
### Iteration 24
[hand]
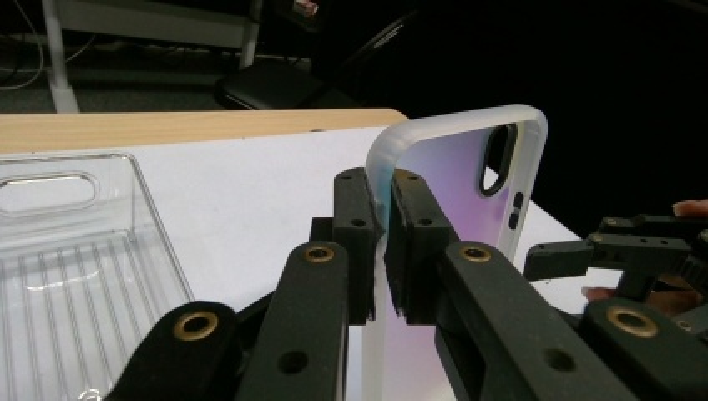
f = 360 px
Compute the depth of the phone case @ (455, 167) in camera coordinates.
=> 0.143 meters
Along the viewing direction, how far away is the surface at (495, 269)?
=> 0.068 meters
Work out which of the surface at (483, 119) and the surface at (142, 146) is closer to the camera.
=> the surface at (483, 119)

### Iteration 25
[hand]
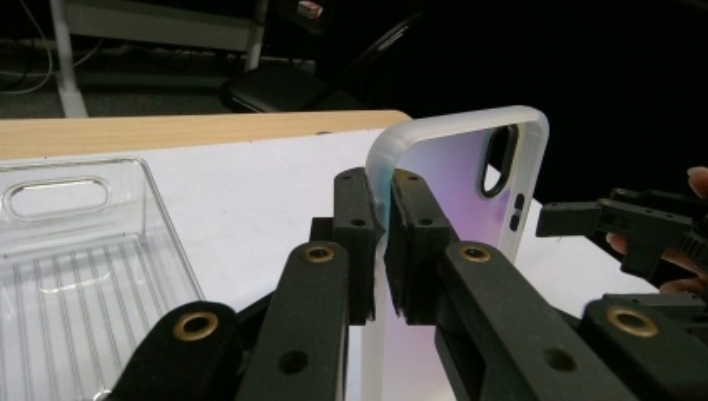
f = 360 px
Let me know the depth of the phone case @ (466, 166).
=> 0.159 meters
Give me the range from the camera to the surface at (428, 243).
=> 0.082 meters
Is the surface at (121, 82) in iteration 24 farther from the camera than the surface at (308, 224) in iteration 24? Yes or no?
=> yes
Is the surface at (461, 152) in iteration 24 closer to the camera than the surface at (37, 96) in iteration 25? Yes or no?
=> yes
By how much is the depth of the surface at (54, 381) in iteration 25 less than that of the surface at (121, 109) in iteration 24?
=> 1.281 meters
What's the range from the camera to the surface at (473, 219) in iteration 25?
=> 0.176 meters
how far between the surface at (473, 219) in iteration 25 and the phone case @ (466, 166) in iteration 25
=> 0.031 meters
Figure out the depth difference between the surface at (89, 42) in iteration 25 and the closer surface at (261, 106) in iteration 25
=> 0.632 meters
